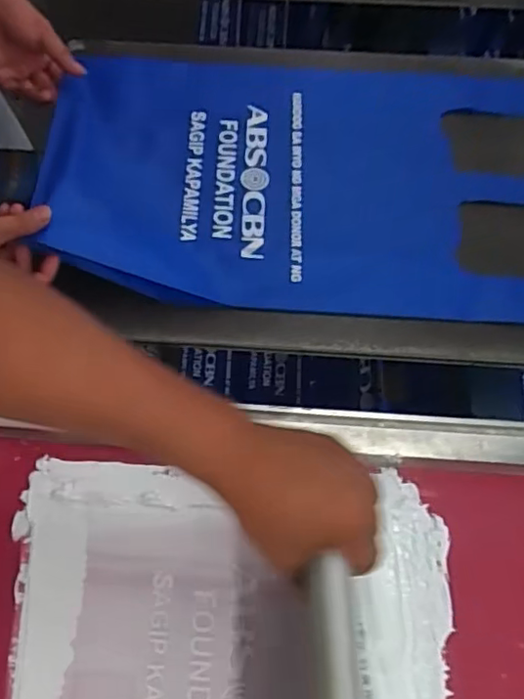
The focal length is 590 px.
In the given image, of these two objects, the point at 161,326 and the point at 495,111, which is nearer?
the point at 161,326

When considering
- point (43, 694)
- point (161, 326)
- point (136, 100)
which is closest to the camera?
point (43, 694)

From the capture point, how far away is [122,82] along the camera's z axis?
66.3 cm

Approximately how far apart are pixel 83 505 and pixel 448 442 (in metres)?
0.314

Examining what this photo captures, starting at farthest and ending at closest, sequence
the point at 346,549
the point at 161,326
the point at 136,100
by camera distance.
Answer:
1. the point at 136,100
2. the point at 161,326
3. the point at 346,549

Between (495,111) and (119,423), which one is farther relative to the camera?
(495,111)

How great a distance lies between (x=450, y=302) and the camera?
23.82 inches

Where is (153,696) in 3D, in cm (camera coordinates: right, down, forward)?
(-8.3, 26.6, 42.7)

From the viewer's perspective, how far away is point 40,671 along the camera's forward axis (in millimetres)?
424

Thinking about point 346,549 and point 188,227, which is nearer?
point 346,549

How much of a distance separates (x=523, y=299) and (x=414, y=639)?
33.0 cm

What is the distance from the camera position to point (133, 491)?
0.493 m

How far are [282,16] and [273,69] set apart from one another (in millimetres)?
1426

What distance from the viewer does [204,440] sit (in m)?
0.332

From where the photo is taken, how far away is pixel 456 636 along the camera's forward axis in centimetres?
47.5

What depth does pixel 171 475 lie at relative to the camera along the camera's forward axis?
505 mm

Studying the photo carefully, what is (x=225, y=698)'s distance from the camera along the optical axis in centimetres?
43.2

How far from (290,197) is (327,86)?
0.519ft

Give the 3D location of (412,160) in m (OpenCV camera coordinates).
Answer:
(0.156, -0.200, 0.690)

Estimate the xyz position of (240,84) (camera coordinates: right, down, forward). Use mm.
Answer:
(-30, -299, 707)

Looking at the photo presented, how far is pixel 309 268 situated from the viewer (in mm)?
614

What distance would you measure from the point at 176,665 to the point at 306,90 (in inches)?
24.23

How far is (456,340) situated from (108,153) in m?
0.389
